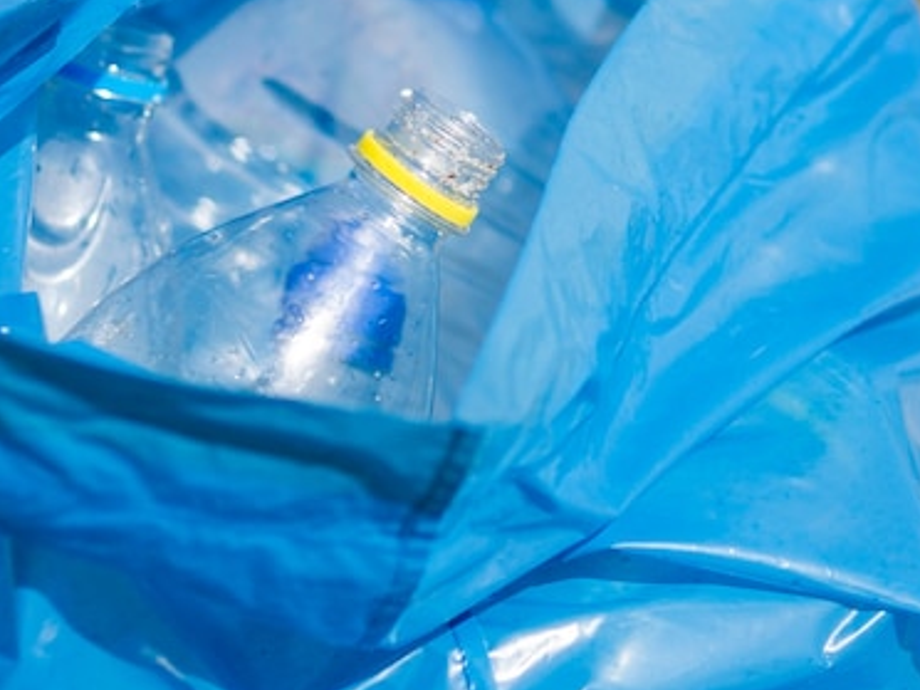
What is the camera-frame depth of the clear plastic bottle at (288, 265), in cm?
60.4
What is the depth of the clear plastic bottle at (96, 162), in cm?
67.1
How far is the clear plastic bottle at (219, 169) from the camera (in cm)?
70.7
